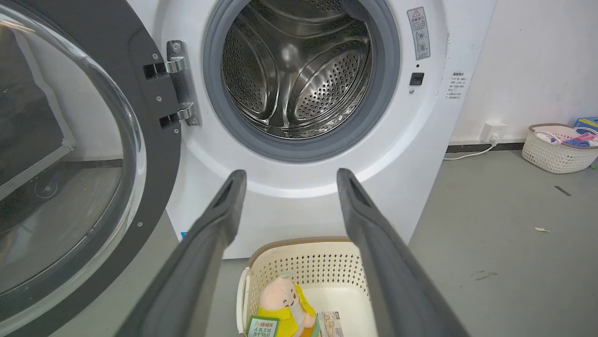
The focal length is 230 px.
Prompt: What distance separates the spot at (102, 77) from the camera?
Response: Approx. 23.1 cm.

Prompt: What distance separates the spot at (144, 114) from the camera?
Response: Approx. 30.3 cm.

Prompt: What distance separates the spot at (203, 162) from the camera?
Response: Approx. 43.9 cm.

